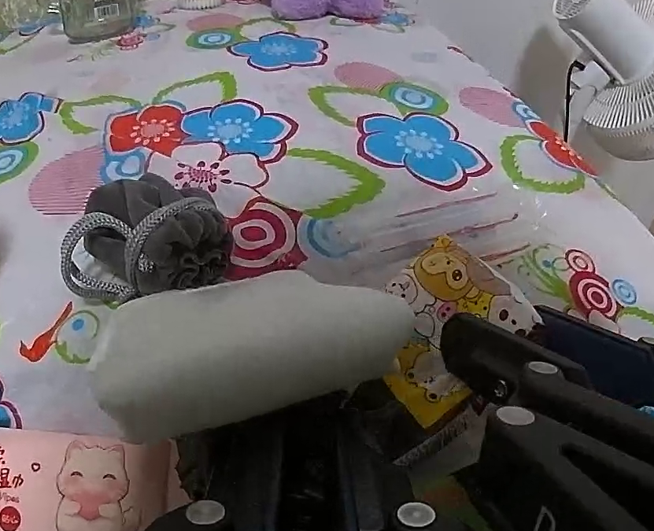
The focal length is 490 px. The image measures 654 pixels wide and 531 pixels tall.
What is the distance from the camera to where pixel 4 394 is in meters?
0.15

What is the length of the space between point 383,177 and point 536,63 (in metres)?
0.66

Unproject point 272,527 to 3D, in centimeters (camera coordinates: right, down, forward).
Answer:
(-0.9, 4.3, 7.1)

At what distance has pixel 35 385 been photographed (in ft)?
0.51

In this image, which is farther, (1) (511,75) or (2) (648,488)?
(1) (511,75)

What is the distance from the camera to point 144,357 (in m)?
0.09

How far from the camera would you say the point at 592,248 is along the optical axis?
233 mm

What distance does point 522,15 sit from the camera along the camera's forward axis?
661 millimetres

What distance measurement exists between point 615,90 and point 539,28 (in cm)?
18.0

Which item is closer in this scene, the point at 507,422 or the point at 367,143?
the point at 507,422

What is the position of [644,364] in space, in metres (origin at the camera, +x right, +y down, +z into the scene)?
(0.088, 0.026, 0.111)

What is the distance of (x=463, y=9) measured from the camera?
0.64 m

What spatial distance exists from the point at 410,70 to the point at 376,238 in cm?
21.2

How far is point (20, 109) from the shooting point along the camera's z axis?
11.87 inches

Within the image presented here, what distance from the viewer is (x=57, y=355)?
165mm

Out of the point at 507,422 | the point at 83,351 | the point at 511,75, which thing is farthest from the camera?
the point at 511,75

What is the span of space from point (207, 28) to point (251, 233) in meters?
0.30

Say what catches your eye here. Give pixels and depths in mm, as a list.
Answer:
- white folded cloth (243, 359): 93 mm
